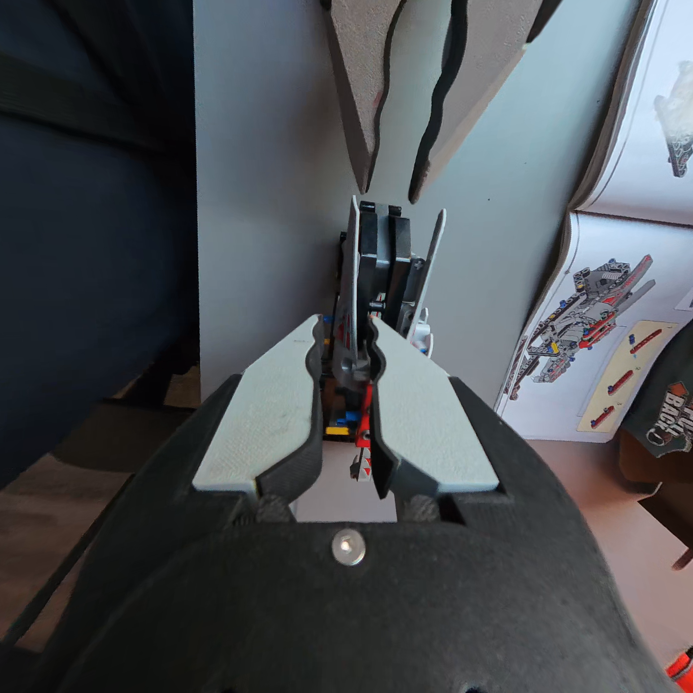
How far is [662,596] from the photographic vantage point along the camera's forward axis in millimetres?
401

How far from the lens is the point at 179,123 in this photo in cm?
17.0

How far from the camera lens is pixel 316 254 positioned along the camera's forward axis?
20.0 centimetres

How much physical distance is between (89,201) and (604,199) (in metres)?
0.287

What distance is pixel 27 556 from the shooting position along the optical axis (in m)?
1.328

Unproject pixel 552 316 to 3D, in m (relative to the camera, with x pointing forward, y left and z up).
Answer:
(0.223, -0.157, 0.023)

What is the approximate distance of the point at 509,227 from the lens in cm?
20.1

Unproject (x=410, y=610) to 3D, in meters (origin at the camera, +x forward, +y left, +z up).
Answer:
(0.043, -0.009, -0.039)

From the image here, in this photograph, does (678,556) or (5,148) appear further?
(678,556)

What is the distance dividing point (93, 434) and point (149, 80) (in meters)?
0.354

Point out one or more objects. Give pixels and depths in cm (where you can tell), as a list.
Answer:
- red beam (364, 423)
- model (382, 255): 14.8 cm

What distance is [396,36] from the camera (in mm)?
159

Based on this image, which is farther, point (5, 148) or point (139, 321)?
point (139, 321)

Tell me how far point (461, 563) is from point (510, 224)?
216 mm

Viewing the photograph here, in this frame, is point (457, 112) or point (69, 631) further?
point (457, 112)

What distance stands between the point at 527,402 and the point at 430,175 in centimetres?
21.7

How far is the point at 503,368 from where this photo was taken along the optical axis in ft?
0.803

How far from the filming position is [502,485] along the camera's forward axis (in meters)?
0.064
